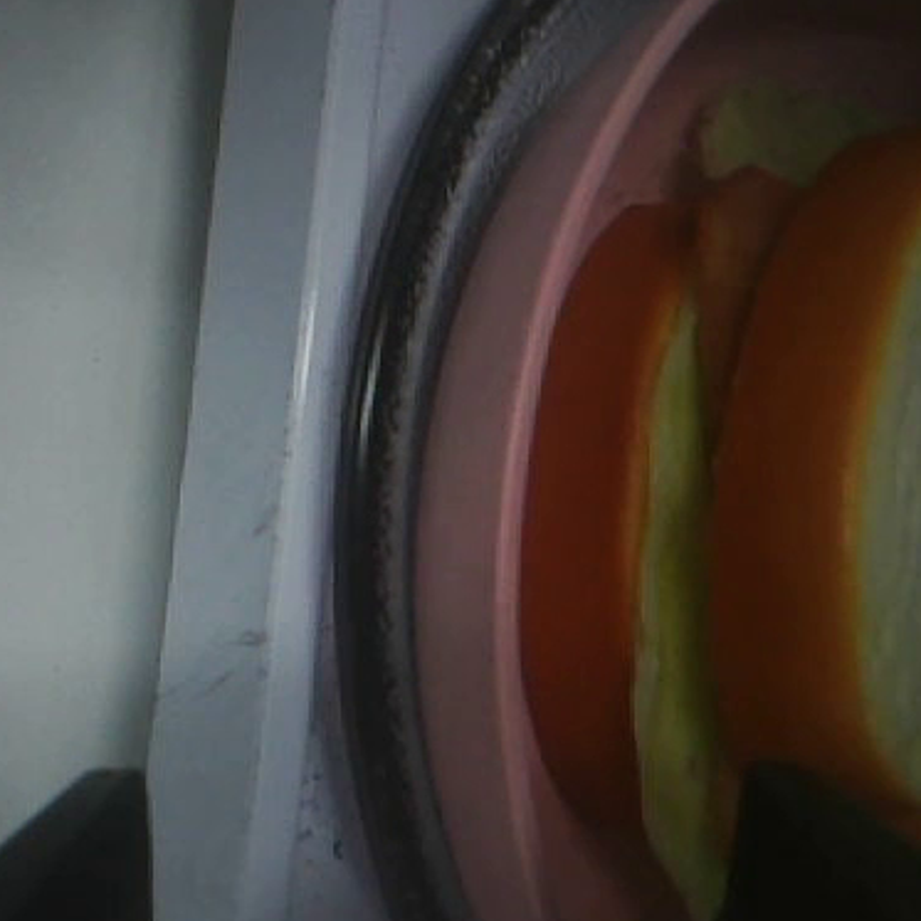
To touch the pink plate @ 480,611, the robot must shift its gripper 0 cm to the right, 1 cm up and 3 cm forward.
